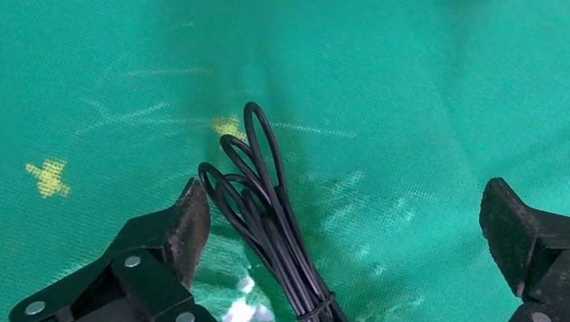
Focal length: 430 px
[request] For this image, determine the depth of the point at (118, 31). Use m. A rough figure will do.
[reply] 0.17 m.
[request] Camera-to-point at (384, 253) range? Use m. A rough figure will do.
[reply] 0.18 m.
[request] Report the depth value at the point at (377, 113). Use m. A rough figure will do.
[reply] 0.19 m.
